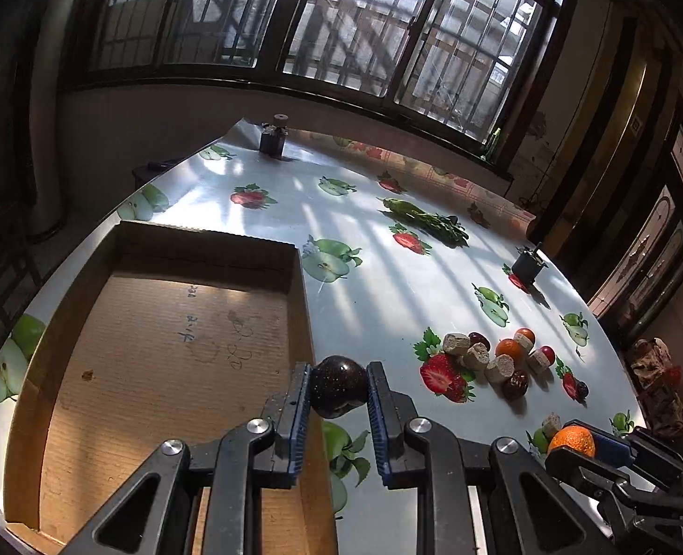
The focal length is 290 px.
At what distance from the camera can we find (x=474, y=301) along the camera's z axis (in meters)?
0.400

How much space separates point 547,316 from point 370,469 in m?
0.482

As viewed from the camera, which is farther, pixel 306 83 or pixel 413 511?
pixel 306 83

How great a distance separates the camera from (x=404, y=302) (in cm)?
34.3

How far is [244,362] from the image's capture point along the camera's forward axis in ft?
0.703

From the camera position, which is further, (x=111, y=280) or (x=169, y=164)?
(x=169, y=164)

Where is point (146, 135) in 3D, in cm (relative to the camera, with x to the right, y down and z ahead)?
(-101.0, -76.0, 111.6)

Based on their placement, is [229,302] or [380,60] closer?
[229,302]

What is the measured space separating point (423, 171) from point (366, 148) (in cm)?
16.1

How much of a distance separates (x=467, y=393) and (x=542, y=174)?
1.624 m

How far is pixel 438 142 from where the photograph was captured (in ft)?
4.063

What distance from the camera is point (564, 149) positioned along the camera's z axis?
1.145 meters

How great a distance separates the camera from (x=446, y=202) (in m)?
0.721

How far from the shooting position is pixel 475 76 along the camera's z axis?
1.099m

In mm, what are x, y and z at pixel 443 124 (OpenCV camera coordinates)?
(527, -798, 1276)

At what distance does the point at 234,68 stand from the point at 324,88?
47.6cm

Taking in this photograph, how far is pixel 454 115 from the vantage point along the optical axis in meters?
1.253

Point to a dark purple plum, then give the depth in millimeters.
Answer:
(337,385), 109 millimeters

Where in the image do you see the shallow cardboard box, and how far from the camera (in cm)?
(162, 335), 20.2 cm
